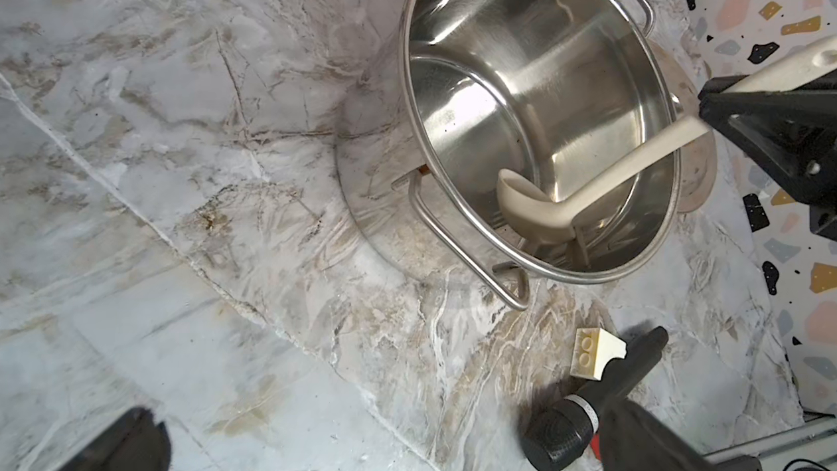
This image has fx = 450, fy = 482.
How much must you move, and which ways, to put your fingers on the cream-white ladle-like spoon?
Getting the fingertips onto the cream-white ladle-like spoon requires moving 21.8 centimeters right, 2.8 centimeters up and 16.9 centimeters forward.
